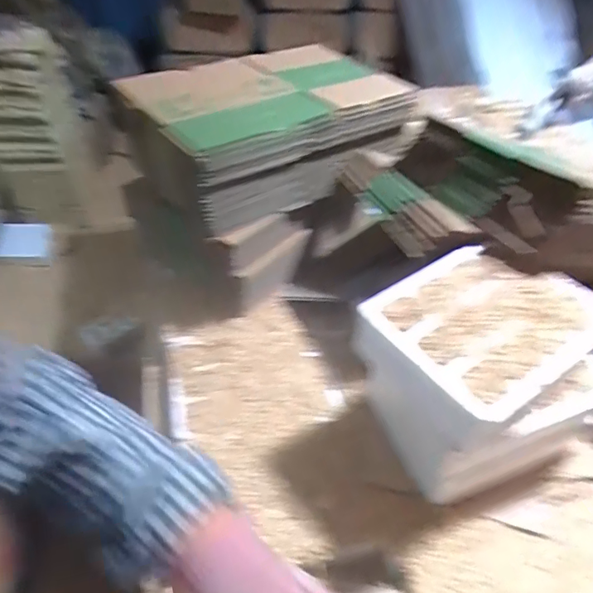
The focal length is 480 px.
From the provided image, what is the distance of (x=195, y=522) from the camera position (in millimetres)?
298

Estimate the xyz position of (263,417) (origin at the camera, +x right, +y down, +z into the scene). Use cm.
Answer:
(-4.6, 17.2, 68.5)

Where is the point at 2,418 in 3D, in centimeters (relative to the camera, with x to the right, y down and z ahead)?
(-19.1, 7.9, 31.2)

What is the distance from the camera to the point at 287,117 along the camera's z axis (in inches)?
30.24

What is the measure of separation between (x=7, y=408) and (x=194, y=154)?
16.52 inches

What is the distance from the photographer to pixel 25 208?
181.2 centimetres

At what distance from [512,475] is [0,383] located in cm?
58.9

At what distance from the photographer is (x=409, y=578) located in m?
0.55

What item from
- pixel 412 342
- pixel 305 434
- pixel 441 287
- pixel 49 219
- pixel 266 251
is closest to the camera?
pixel 412 342

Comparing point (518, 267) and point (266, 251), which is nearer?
point (518, 267)

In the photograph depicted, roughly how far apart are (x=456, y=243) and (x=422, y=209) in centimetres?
7.8

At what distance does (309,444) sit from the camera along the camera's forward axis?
660 mm

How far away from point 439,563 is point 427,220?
43.2cm

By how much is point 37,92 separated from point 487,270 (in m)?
1.46

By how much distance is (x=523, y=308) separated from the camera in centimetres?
54.9

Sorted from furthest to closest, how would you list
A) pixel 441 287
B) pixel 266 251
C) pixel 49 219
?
pixel 49 219 > pixel 266 251 > pixel 441 287

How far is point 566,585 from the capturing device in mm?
557

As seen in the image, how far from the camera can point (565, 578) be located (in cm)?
56.2

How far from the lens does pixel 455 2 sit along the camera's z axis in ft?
7.58

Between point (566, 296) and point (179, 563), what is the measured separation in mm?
503

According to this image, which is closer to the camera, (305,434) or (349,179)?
(305,434)

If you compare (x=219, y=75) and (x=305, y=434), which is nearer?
(x=305, y=434)

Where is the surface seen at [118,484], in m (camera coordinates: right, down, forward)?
(-0.115, 0.121, 0.311)
